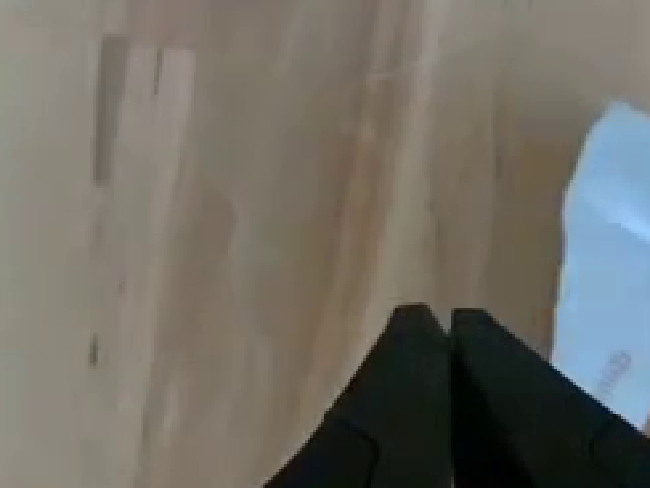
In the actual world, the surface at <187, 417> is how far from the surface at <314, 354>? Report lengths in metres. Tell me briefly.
distance from the surface at <187, 417> to the surface at <314, 354> is roughly 0.03 m
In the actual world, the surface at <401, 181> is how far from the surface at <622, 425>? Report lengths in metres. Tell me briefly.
distance from the surface at <401, 181> to the surface at <622, 425> is roughly 0.09 m
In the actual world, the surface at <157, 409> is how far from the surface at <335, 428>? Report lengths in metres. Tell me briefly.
distance from the surface at <157, 409> to the surface at <335, 428> is roughly 0.10 m
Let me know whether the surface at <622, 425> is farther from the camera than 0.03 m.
Yes
